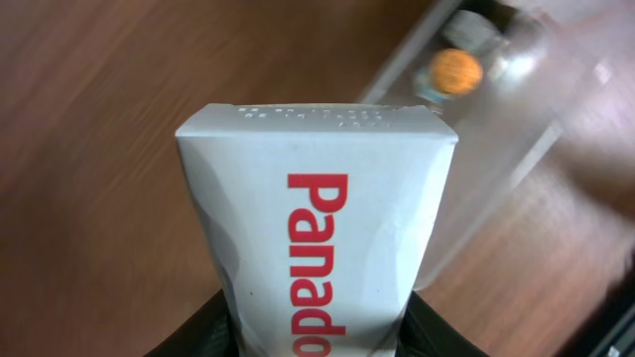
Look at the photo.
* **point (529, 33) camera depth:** 34.4 cm
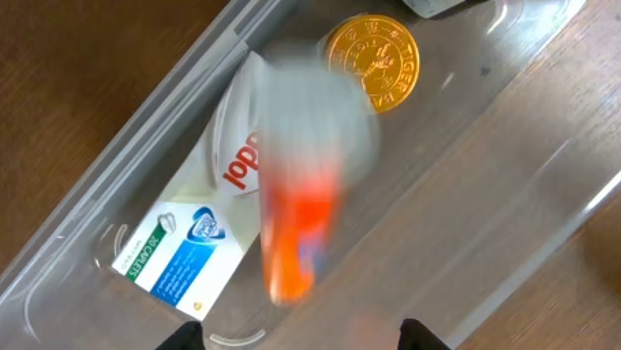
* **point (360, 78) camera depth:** 17.7 cm
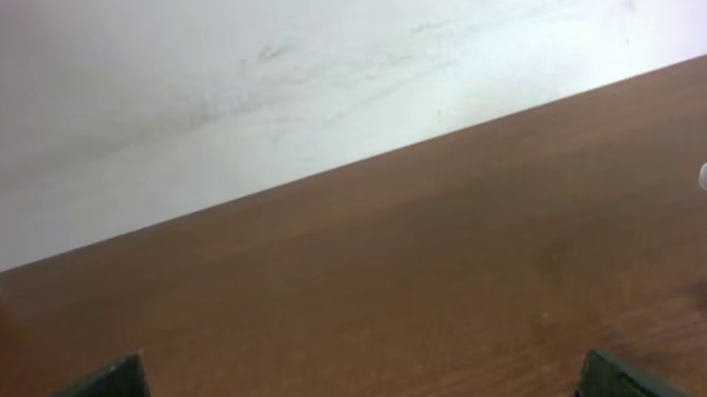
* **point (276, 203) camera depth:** 58.9 cm
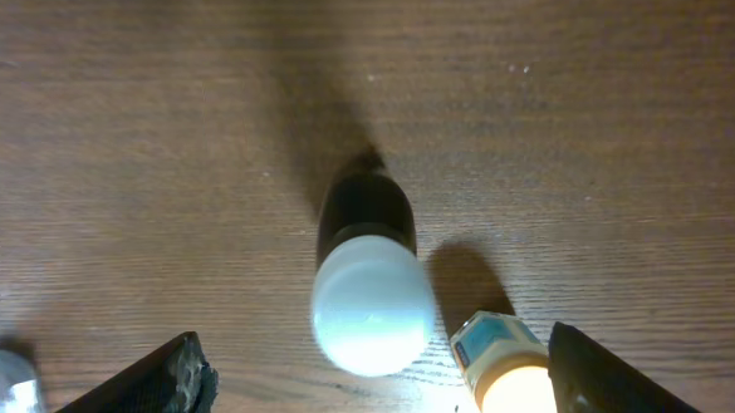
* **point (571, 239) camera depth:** 21.6 cm
